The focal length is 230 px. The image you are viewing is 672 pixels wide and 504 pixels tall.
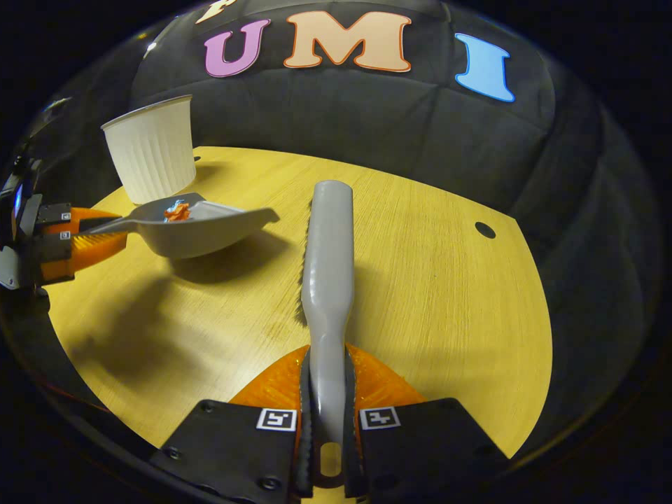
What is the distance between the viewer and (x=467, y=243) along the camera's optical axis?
13.83 inches

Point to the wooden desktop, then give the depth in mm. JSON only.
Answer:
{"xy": [439, 294], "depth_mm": 259}

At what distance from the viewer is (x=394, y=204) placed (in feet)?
1.328

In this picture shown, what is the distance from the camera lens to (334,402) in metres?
0.087

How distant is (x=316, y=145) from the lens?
1.830ft

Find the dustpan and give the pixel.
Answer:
(194, 227)

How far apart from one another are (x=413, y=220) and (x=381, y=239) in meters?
0.090

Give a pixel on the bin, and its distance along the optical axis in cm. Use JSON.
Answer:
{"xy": [152, 150], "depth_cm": 27.8}

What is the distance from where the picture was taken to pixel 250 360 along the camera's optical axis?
0.177 meters

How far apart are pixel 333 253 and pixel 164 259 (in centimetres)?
25.7

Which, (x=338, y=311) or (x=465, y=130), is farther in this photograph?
(x=465, y=130)

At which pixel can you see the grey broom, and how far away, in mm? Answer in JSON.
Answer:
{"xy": [327, 245], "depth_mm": 140}

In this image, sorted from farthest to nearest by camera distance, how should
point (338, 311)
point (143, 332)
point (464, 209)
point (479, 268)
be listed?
point (464, 209) > point (479, 268) > point (143, 332) > point (338, 311)

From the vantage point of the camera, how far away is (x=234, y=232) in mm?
207

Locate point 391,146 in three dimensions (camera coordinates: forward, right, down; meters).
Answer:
(0.513, 0.142, -0.301)

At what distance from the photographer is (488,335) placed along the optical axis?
0.720 ft

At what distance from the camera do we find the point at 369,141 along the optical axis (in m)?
0.521

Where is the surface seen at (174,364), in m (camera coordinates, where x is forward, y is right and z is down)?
(0.156, -0.156, 0.119)

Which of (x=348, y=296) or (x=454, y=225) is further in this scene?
(x=454, y=225)

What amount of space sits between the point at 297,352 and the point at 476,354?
0.680 ft

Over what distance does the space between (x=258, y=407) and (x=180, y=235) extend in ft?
0.573
